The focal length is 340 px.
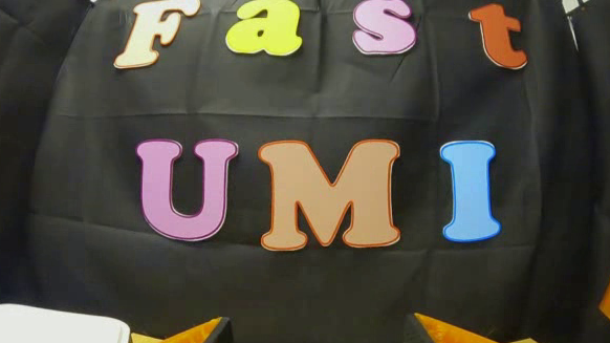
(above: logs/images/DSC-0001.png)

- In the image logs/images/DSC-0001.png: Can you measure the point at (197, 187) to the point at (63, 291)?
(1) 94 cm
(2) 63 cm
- (2) 63 cm
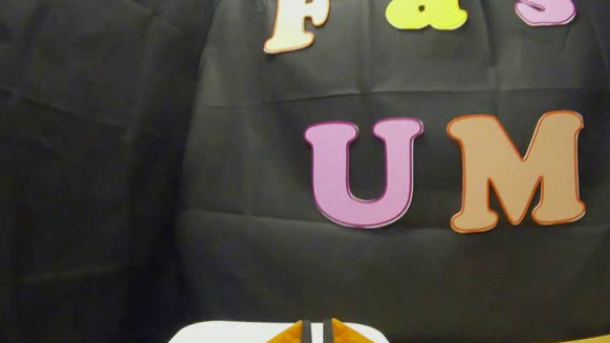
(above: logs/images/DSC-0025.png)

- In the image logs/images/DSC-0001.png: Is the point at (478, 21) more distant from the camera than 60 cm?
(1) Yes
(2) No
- (1) Yes
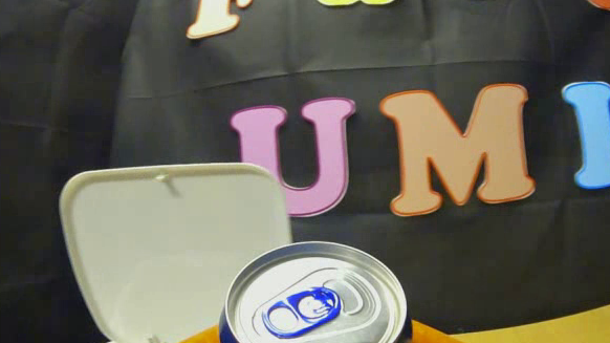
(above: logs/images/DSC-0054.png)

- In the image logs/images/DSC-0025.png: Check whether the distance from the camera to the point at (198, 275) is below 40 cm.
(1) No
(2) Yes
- (1) No
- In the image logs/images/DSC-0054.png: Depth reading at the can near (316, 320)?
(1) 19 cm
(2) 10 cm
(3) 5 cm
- (2) 10 cm
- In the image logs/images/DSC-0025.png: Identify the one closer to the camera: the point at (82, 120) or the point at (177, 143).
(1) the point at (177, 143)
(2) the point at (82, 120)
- (2) the point at (82, 120)
